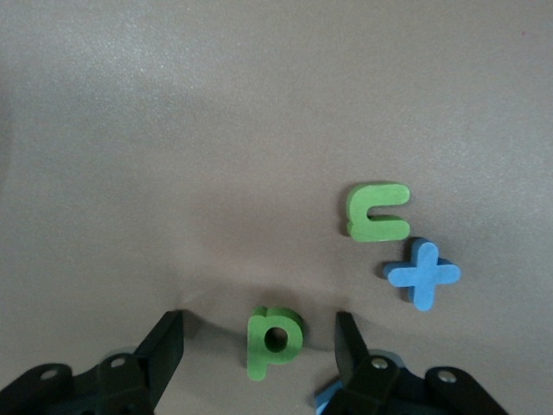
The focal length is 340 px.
range to the small green letter at (275, 346) (inches) = 5.9
